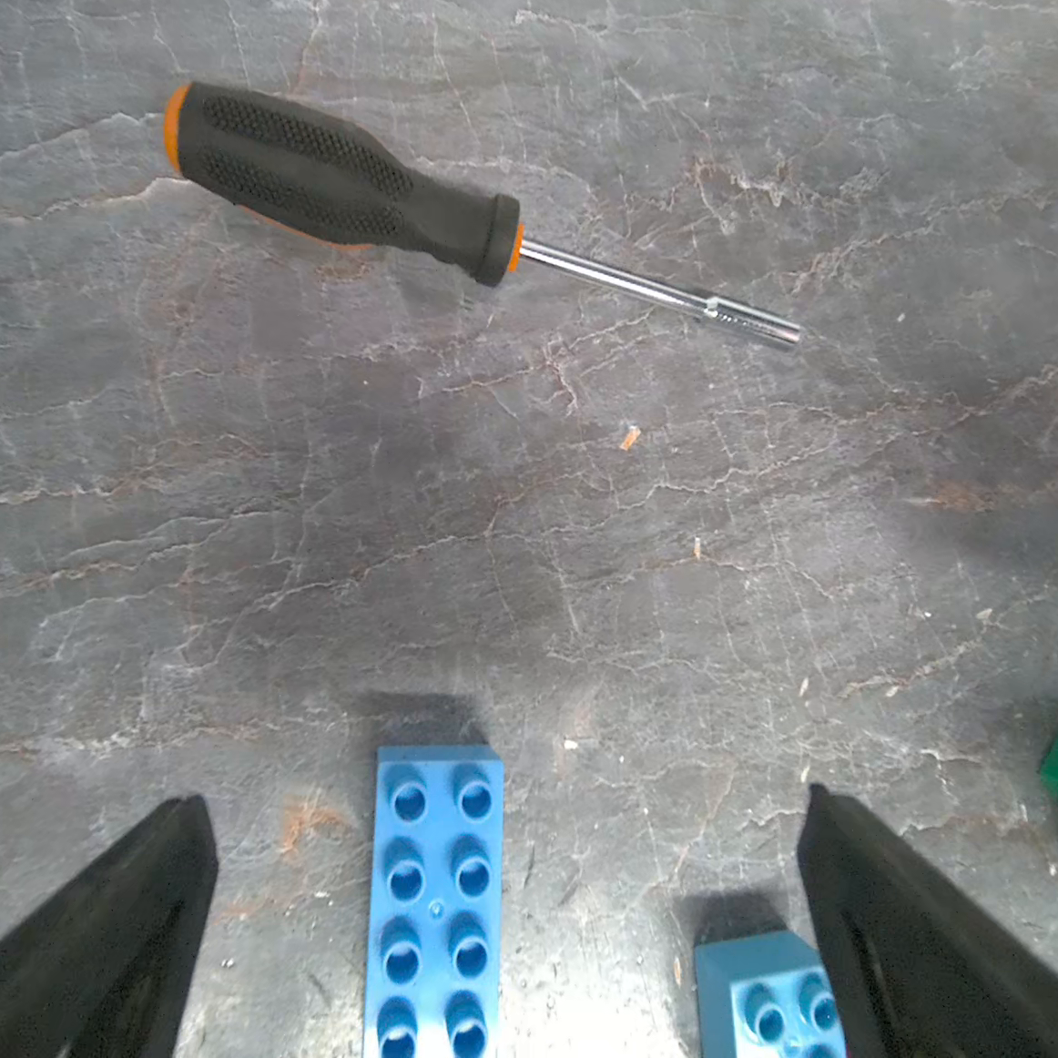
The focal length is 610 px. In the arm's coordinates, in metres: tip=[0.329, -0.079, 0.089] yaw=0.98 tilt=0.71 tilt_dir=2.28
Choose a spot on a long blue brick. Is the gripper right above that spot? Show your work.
Long blue brick: at (435, 901)
Where the gripper would land: (445, 768)
Offset right in the image ≈ -0.002 m
Offset up in the image ≈ -0.029 m
Image right, in the arm's axes = (cos(yaw), sin(yaw)) = (cos(0.98), sin(0.98)) = (0.557, 0.830)
Image up, in the arm's axes = (-sin(yaw), cos(yaw)) = (-0.830, 0.557)
Move = offset right × image right + offset up × image up = -0.002 × (0.557, 0.830) + (-0.029) × (-0.830, 0.557) = (0.023, -0.018) m
Goal = tip + move = (0.329, -0.079) + (0.023, -0.018) = (0.352, -0.097) m
Length of the move = √(0.023² + (-0.018)²) = 0.029 m
Lined up (within 0.02 m)? 0.029 ≥ 0.02, so no
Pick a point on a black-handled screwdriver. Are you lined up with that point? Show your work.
Black-handled screwdriver: at (342, 178)
Where the gripper would land: (445, 768)
Offset right in the image ≈ -0.030 m
Offset up in the image ≈ 0.139 m
Image right, in the arm's axes = (cos(yaw), sin(yaw)) = (cos(0.98), sin(0.98)) = (0.557, 0.830)
Image up, in the arm's axes = (-sin(yaw), cos(yaw)) = (-0.830, 0.557)
Move = offset right × image right + offset up × image up = -0.030 × (0.557, 0.830) + 0.139 × (-0.830, 0.557) = (-0.132, 0.053) m
Goal = tip + move = (0.329, -0.079) + (-0.132, 0.053) = (0.197, -0.026) m
Length of the move = √((-0.132)² + 0.053²) = 0.142 m
Lined up (within 0.02 m)? 0.142 ≥ 0.02, so no
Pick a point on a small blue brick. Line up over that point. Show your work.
Small blue brick: at (763, 1002)
Where the gripper would land: (445, 768)
Offset right in the image ≈ 0.082 m
Offset up in the image ≈ -0.057 m
Image right, in the arm's axes = (cos(yaw), sin(yaw)) = (cos(0.98), sin(0.98)) = (0.557, 0.830)
Image up, in the arm's axes = (-sin(yaw), cos(yaw)) = (-0.830, 0.557)
Move = offset right × image right + offset up × image up = 0.082 × (0.557, 0.830) + (-0.057) × (-0.830, 0.557) = (0.093, 0.036) m
Goal = tip + move = (0.329, -0.079) + (0.093, 0.036) = (0.422, -0.043) m
Length of the move = √(0.093² + 0.036²) = 0.100 m
Lined up before moving (within 0.02 m)? 0.100 ≥ 0.02, so no
